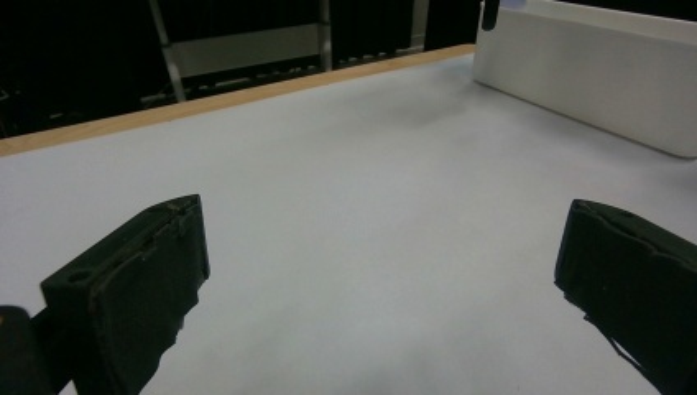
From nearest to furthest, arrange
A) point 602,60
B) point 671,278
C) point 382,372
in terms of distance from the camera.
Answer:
1. point 671,278
2. point 382,372
3. point 602,60

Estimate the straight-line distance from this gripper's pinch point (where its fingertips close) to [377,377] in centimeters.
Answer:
9.6

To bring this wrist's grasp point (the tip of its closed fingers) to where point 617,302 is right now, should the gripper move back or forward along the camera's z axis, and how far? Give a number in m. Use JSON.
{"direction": "back", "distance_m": 0.039}

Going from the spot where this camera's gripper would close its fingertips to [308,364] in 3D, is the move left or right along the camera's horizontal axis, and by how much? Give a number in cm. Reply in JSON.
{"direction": "left", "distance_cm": 2.9}

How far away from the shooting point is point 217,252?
0.767 feet

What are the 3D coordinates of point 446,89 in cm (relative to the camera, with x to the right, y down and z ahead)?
(12.7, -14.1, 46.3)

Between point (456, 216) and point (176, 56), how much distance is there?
163.0cm

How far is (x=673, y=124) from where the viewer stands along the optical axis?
31.9cm

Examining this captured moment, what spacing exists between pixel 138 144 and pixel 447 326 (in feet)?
1.070

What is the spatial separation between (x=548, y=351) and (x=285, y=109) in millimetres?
342

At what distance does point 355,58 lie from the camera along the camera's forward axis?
2533 millimetres

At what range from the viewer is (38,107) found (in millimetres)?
1596

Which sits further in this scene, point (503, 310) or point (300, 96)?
point (300, 96)

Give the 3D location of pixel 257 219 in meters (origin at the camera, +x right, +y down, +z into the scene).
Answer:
(-0.066, 0.016, 0.260)

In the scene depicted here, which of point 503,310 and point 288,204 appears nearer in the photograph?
point 503,310

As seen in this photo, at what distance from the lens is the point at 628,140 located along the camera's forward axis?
1.168 ft

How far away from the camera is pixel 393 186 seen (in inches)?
11.50

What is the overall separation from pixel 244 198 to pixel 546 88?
0.350m

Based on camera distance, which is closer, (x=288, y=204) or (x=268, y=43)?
(x=288, y=204)

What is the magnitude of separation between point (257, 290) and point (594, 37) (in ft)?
1.254

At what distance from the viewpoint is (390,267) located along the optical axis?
8.82 inches

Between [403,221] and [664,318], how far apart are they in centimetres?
19.4

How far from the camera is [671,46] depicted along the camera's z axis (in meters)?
0.299

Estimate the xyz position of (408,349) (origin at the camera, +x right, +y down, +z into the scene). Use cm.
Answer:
(3.0, 7.7, 18.1)

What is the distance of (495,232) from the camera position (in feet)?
0.820

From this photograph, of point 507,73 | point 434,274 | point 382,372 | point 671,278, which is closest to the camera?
point 671,278

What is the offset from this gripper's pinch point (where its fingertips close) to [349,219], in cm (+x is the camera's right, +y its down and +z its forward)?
(-0.9, 0.8, 14.6)
